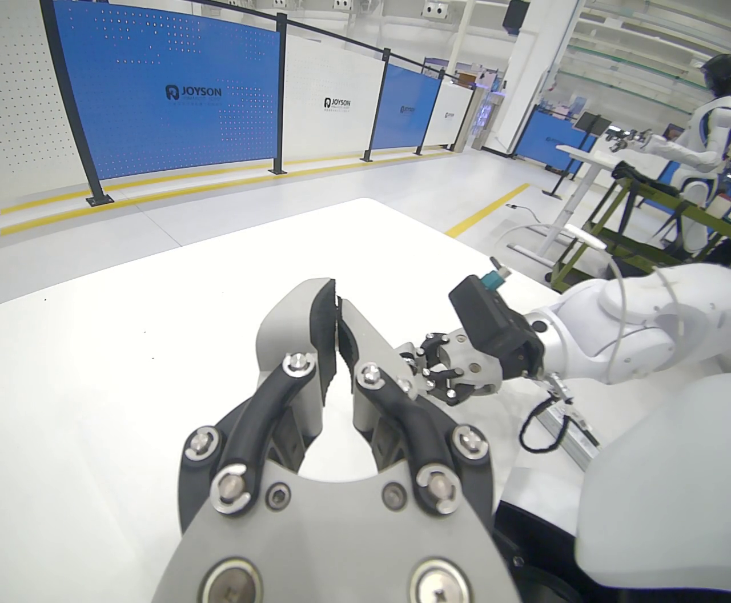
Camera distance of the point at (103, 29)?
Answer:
1.223 meters
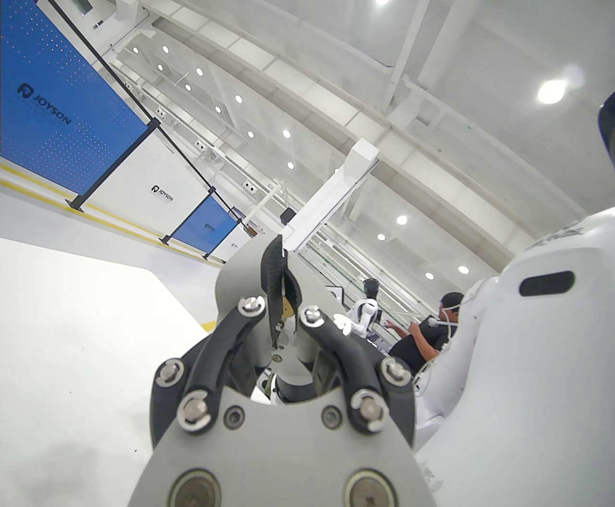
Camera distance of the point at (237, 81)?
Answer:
6.223 meters
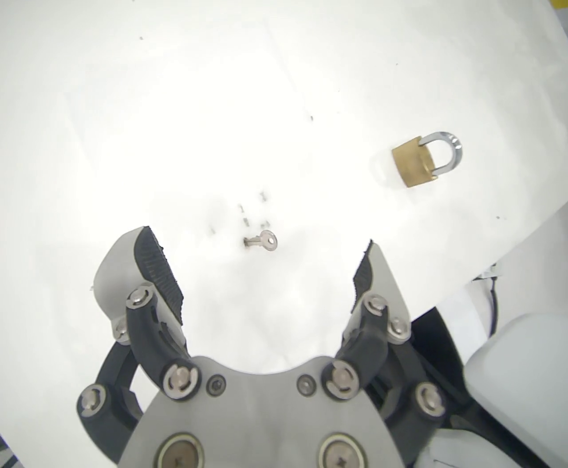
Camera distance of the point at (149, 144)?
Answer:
0.192 meters
